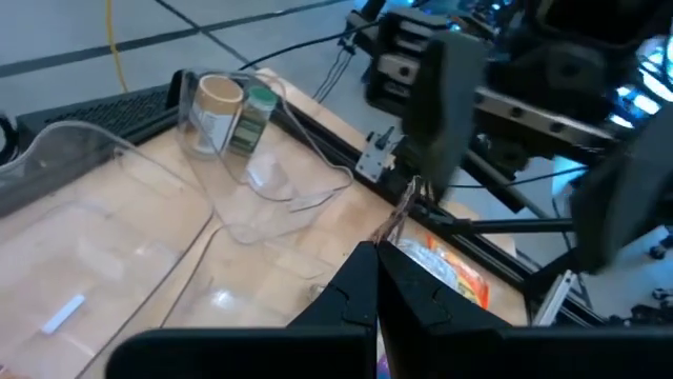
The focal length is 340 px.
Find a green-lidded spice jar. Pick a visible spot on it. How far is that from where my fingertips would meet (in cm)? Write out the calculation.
Where the fingertips would meet: pixel (370, 252), depth ≈ 11.0 cm
Green-lidded spice jar: pixel (260, 101), depth ≈ 49.7 cm
Ahead = object depth − fingertip depth = 49.7 − 11.0 = 38.7 cm
Right of the fingertips ≈ -12.5 cm
Down from the fingertips ≈ -15.2 cm
Total distance = √(ahead² + right² + down²) = √(38.7² + (-12.5)² + (-15.2)²) = 43.4 cm
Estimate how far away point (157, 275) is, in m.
0.374
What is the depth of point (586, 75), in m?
0.157
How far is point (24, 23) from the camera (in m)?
1.708
